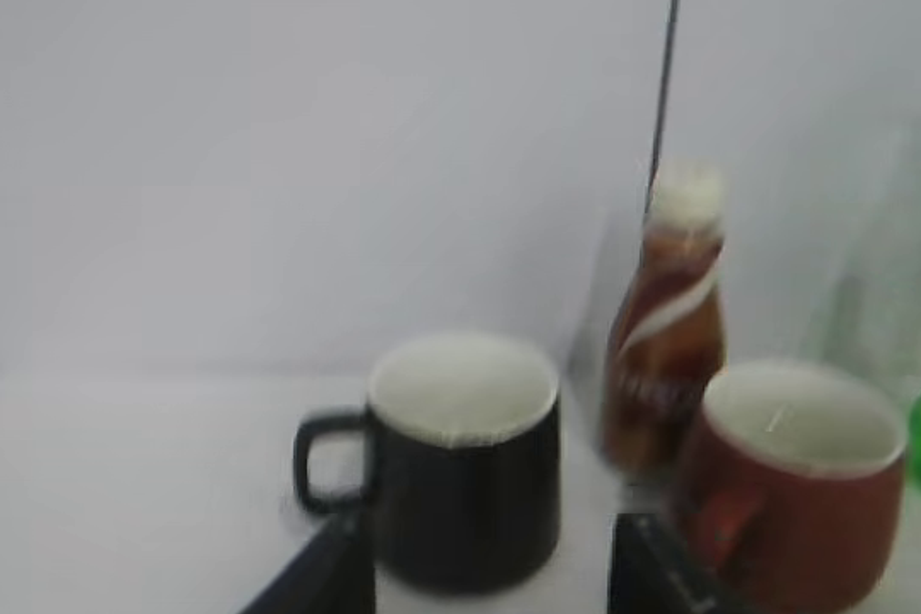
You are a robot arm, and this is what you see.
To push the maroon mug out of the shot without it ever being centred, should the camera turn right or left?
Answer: Left
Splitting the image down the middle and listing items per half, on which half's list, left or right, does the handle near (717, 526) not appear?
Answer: Left
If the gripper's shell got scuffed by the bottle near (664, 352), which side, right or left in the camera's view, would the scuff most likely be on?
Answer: Right
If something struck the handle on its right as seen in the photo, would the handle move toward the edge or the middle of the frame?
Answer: The middle
